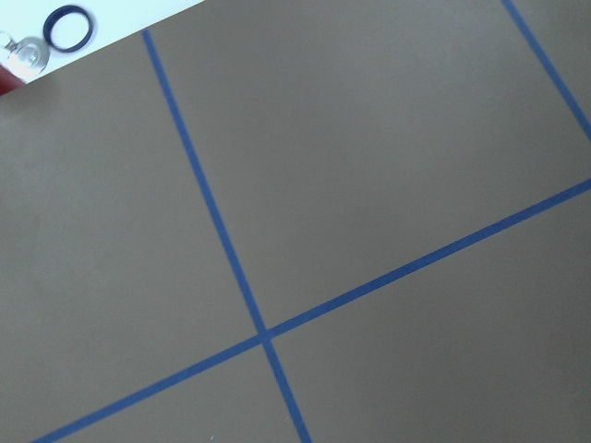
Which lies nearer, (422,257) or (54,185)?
(422,257)

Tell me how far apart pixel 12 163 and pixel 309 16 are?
0.401m

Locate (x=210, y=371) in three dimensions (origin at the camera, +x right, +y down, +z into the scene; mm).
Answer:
(-88, 152, 440)

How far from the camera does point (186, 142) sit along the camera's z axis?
0.499 m

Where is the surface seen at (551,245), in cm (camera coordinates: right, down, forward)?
(26.1, 2.2, 43.6)

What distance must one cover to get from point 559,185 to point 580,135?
63 mm

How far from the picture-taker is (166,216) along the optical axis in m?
0.481

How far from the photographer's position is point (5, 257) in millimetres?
490

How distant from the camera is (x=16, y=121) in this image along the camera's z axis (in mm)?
527

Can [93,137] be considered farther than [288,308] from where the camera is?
Yes

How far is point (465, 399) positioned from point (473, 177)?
0.225 metres

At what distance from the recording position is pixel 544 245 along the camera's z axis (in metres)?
0.436

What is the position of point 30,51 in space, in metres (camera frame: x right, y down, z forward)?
(-0.417, -0.272, 0.672)

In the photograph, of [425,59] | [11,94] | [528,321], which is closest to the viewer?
[528,321]

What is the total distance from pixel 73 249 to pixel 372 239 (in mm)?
334

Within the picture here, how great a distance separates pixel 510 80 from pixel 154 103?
41.1 centimetres

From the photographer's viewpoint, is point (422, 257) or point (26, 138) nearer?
point (422, 257)

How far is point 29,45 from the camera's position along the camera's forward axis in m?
0.675

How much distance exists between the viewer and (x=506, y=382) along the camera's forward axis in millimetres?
412

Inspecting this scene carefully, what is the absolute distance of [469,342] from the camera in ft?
1.388

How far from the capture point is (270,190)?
476 mm

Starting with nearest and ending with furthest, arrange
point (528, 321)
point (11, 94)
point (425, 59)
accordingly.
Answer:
point (528, 321), point (425, 59), point (11, 94)

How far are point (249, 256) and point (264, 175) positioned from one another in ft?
0.301
